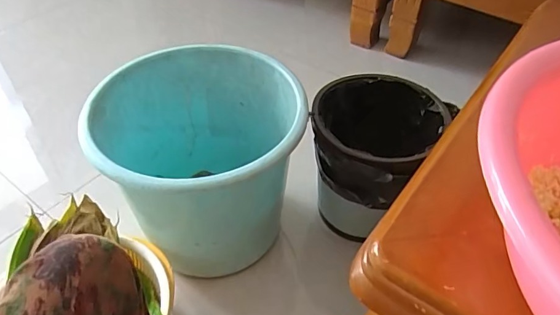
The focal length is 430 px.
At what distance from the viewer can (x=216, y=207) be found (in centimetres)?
67.1

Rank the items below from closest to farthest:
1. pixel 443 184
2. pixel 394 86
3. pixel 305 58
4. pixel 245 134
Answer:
pixel 443 184, pixel 394 86, pixel 245 134, pixel 305 58

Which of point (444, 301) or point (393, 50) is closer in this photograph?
point (444, 301)

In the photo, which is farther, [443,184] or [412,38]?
[412,38]

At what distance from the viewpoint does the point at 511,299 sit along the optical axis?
0.296m

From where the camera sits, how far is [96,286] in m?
0.367

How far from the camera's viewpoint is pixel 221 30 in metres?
1.622

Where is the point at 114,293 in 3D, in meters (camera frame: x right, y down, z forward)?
(-0.143, 0.118, 0.380)

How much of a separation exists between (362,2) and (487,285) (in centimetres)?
104.9

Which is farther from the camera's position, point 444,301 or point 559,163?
point 559,163

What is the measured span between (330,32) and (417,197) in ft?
3.534

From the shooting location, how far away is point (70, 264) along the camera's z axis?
369 mm

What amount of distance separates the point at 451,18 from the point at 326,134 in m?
0.884

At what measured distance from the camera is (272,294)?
832 mm

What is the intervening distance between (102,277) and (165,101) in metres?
0.499

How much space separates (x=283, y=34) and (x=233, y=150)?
713mm

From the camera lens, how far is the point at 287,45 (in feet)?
4.604

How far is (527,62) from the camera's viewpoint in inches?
12.27

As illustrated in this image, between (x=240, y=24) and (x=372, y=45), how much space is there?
53.2 centimetres

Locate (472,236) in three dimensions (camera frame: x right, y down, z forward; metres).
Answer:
(0.150, 0.062, 0.339)

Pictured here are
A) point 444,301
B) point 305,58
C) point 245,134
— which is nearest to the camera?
point 444,301

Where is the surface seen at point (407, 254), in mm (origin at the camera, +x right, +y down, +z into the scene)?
(99, 75, 339)

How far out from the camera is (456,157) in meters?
0.394
